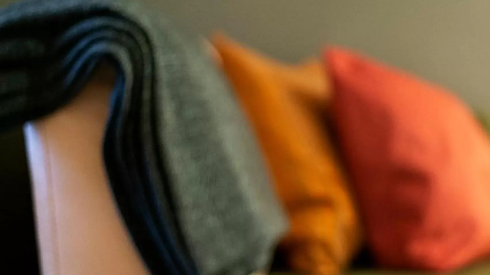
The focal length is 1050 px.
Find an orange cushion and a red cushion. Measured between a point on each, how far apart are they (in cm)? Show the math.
Orange cushion: at (298, 155), depth: about 185.7 cm
Red cushion: at (422, 169), depth: about 188.9 cm
Gap in the image plane: about 22.0 cm
Depth gap = 188.9 - 185.7 = 3.2 cm
Distance = sqrt(gap in the image plane^2 + depth gap^2) = sqrt(22.0^2 + 3.2^2) = 22.2 cm
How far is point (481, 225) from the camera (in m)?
1.949
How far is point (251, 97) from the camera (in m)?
1.881
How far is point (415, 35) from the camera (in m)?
2.430
